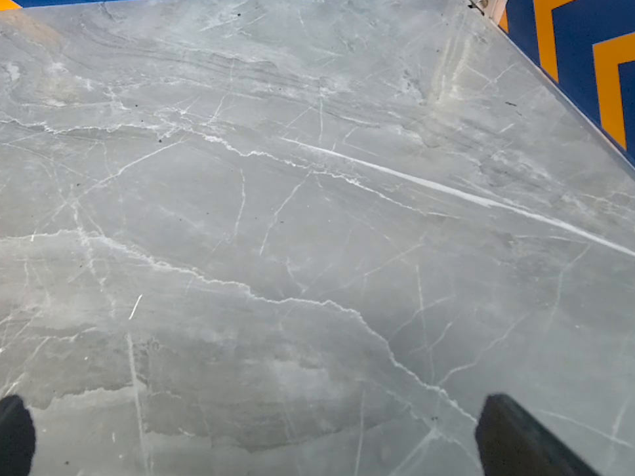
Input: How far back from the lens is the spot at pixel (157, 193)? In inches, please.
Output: 9.4
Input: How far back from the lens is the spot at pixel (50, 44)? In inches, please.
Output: 12.3
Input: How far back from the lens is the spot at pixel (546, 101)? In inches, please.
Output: 12.2
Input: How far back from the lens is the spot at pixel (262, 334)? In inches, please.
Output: 7.9
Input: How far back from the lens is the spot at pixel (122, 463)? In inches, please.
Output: 6.6
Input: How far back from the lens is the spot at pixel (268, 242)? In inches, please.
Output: 8.9
